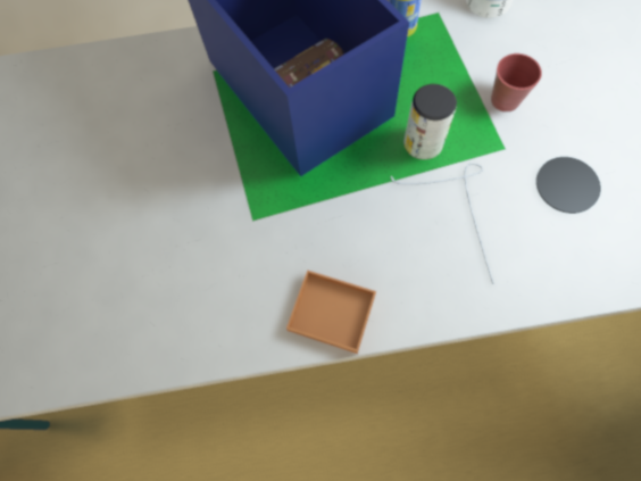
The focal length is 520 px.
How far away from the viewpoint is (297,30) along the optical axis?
0.977 meters

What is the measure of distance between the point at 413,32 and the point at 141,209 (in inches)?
23.17

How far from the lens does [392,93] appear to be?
83.2cm

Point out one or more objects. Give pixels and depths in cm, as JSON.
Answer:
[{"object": "tray", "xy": [332, 312], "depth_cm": 78.2}, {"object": "cup", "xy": [516, 76], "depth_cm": 88.4}, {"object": "can", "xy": [429, 121], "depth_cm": 76.4}, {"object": "coaster", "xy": [568, 184], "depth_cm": 83.9}]

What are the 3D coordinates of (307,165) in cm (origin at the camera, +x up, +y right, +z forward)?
(12.3, -2.1, 85.0)

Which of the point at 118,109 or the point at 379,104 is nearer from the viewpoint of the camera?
the point at 379,104

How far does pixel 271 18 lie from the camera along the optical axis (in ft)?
3.144

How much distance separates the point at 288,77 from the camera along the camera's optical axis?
838mm

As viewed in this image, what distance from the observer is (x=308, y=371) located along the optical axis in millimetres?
1528

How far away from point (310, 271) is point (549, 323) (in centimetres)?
36.5

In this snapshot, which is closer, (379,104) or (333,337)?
(333,337)

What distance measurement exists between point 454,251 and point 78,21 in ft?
3.522

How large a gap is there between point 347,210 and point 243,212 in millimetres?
170

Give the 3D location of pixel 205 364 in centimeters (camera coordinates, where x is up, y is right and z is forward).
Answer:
(-18.3, -17.0, 76.6)

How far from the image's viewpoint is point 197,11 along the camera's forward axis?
0.820 meters

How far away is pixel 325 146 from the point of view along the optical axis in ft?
2.740

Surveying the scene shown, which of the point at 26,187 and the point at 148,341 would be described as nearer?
the point at 148,341

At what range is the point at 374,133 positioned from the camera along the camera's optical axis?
893mm
